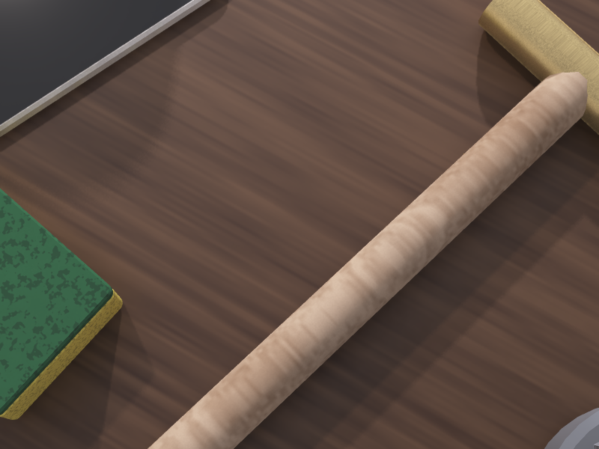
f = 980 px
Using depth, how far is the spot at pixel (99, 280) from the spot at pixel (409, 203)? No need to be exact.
Somewhere around 15 cm.
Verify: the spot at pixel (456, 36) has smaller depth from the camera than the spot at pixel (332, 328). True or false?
False
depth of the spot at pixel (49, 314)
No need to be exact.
The depth is 41 cm.
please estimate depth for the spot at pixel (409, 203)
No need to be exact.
The spot at pixel (409, 203) sits about 46 cm away.
